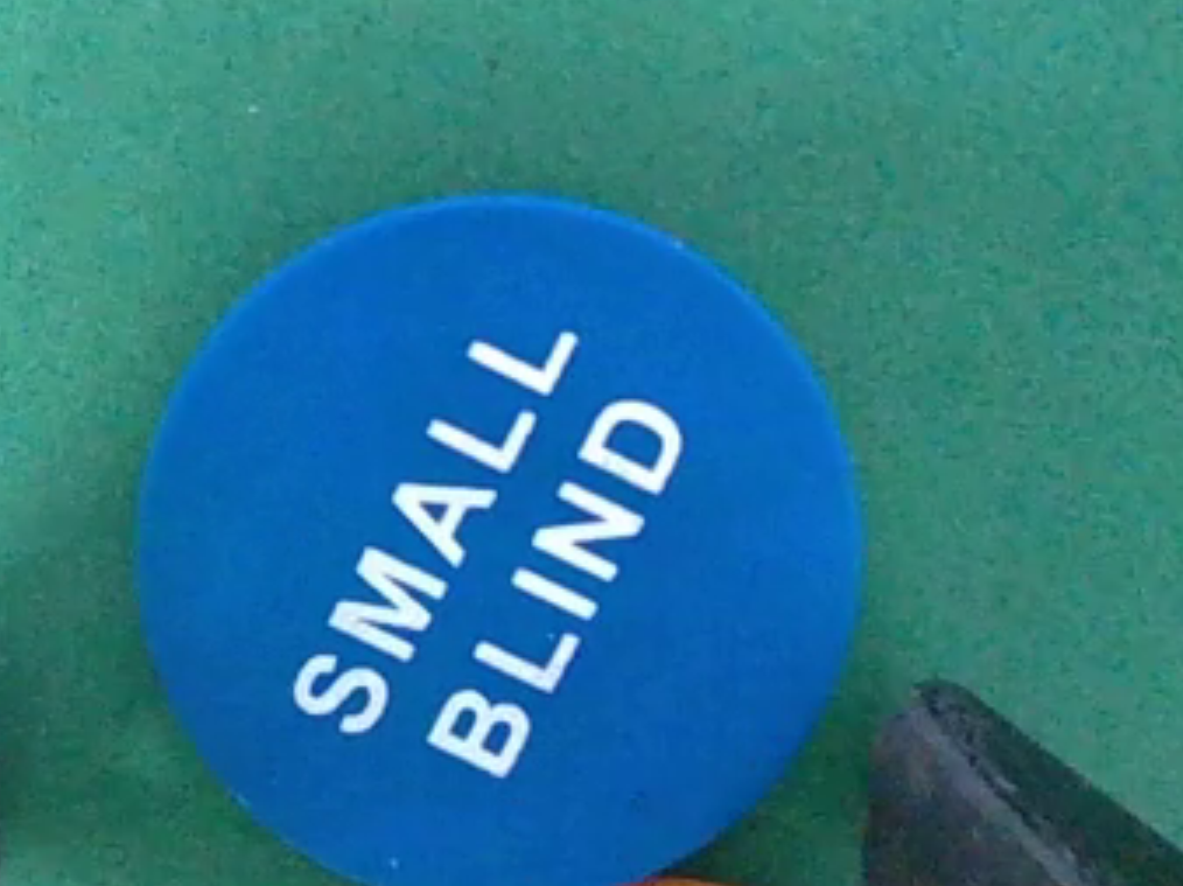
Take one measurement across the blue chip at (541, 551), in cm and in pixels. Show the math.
True size ≈ 4.7 cm
Endpoints: (141, 551), (859, 551)
Size in the image = 859 − 141 = 718 px
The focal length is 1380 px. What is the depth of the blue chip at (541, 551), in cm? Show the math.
Distance from the camera = focal length × true size / size in the image = 1380 × 4.7 / 718 = 9.0 cm
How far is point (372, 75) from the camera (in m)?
0.091
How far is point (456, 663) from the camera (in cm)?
9.1
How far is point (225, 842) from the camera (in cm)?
9.7
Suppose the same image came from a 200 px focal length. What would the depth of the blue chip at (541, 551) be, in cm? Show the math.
Distance from the camera = focal length × true size / size in the image = 200 × 4.7 / 718 = 1.3 cm
